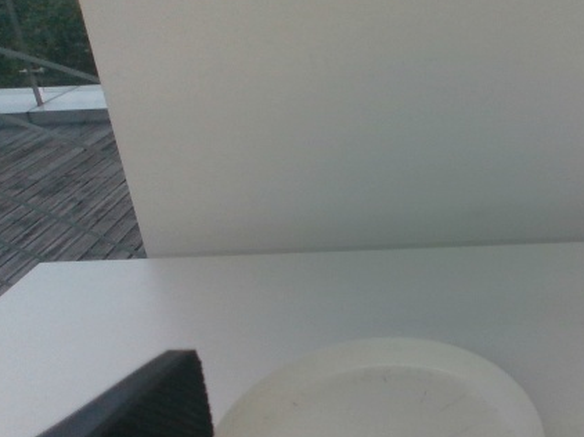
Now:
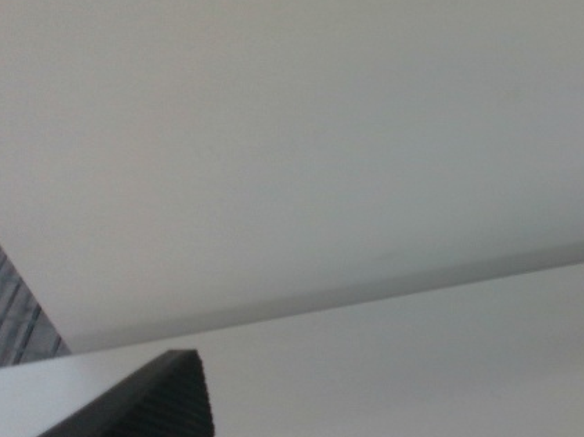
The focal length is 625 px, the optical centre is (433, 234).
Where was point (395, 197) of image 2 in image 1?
[493, 144]
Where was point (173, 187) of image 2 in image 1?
[283, 96]
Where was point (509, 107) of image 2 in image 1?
out of view
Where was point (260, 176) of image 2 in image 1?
[366, 97]
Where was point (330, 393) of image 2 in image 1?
[403, 307]
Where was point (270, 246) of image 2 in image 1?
[361, 181]
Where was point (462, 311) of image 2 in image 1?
[552, 262]
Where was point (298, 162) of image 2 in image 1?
[404, 88]
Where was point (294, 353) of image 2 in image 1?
[369, 275]
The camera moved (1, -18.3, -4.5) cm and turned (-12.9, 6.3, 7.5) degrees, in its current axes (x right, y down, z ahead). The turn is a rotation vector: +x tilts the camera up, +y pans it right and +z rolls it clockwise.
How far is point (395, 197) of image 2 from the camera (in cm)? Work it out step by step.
Same point in image 1: (493, 144)
Lens distortion: small
Without the rotation = (493, 144) rotated by (12.9, -6.3, -7.5) degrees = (403, -9)
Parallax in y = -9 − 197 = -206 px
Pixels from centre = -9 − 234 = -243 px
Depth = (focal length × move down − pixels from centre × move ahead) ÷ parallax = (625 × (-18.3) − (-243) × (-4.5)) ÷ (-206) = (-11437.5 − 1093.5) ÷ (-206) = -12531 ÷ (-206) = 60.8 cm
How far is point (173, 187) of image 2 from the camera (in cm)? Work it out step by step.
Same point in image 1: (283, 96)
Lens distortion: small
Without the rotation = (283, 96) rotated by (12.9, -6.3, -7.5) degrees = (164, -41)
Parallax in y = -41 − 187 = -228 px
Pixels from centre = -41 − 234 = -275 px
Depth = (focal length × move down − pixels from centre × move ahead) ÷ parallax = (625 × (-18.3) − (-275) × (-4.5)) ÷ (-228) = (-11437.5 − 1237.5) ÷ (-228) = -12675 ÷ (-228) = 55.6 cm
